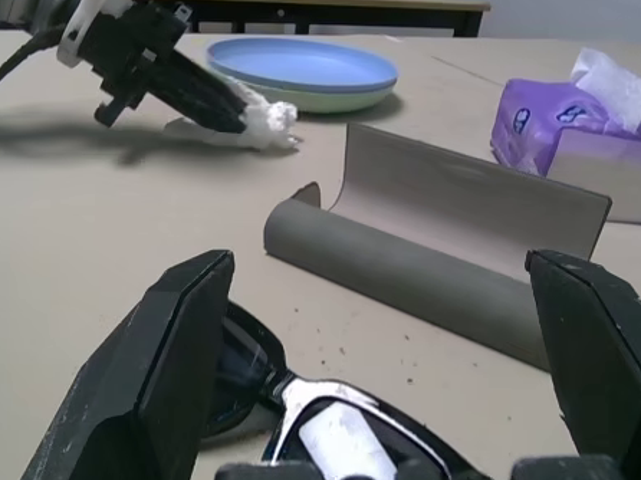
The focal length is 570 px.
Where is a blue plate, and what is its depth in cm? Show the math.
Position in the image: (279, 63)
Edge pixels: (209, 56), (396, 75)
Size in pixels = √((396 - 209)² + (75 - 56)²) = 188 px
Actual size ≈ 18.1 cm
Depth = focal length × actual size / size in pixels = 570 × 18.1 / 188 = 54.9 cm
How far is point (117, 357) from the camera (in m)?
0.087
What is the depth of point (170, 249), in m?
0.283
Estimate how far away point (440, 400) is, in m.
0.217
